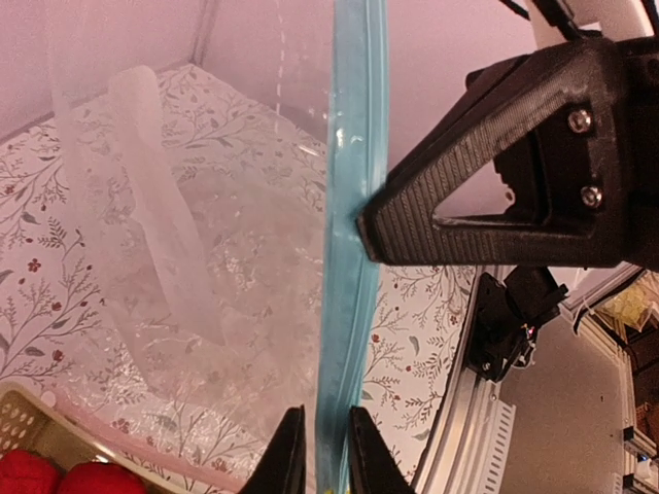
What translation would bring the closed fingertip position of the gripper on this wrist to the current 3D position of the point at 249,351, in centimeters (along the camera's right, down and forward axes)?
(-7.5, 5.5, 23.4)

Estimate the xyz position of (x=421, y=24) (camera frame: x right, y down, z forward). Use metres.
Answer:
(0.156, -0.356, 0.483)

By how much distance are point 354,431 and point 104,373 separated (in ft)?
0.988

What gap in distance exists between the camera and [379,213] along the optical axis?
78 mm

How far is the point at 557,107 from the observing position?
0.226ft

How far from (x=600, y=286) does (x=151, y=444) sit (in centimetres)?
81.0

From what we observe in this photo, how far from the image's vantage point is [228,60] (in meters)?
0.645

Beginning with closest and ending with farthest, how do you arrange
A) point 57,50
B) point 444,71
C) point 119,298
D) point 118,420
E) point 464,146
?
1. point 464,146
2. point 118,420
3. point 119,298
4. point 57,50
5. point 444,71

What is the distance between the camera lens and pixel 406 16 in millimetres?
485

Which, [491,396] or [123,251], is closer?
[123,251]

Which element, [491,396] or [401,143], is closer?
[491,396]

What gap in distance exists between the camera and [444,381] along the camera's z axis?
16.27 inches

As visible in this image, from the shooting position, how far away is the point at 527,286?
0.410m

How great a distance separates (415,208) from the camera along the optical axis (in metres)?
0.078

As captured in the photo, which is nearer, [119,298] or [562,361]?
[119,298]

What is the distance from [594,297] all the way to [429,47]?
1.977 ft

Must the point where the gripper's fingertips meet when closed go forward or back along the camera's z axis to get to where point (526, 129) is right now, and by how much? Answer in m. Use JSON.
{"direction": "back", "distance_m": 0.022}

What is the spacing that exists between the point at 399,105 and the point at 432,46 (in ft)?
0.409

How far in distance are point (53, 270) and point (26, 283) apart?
0.117ft

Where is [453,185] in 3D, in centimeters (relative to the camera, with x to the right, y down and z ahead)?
(2.9, -1.3, 7.7)

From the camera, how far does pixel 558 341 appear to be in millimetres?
558

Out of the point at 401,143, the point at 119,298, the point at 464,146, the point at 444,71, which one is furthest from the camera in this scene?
the point at 401,143

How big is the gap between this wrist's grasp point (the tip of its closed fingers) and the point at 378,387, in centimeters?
31.1

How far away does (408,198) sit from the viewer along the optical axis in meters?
0.077

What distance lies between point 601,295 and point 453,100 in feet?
1.676

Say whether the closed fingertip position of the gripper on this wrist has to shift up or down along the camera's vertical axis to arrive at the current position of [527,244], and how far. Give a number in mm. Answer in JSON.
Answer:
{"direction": "up", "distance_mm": 51}

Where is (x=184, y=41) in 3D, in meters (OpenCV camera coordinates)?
(-0.299, -0.426, 0.621)
